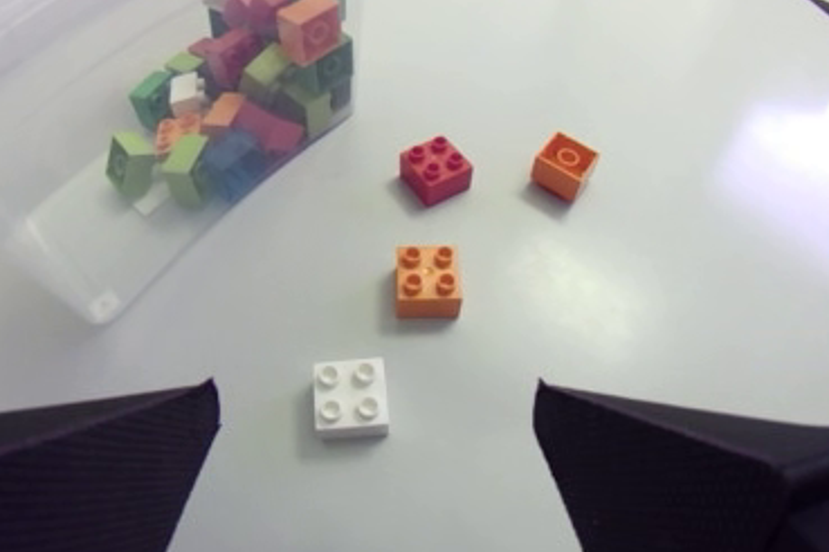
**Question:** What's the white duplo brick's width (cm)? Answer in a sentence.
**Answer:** To grasp the white duplo brick, the gripper must open about 3.2 centimeters.

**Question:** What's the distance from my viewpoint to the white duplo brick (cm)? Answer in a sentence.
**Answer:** Looking through the camera, the white duplo brick is about 21.6 centimeters away.

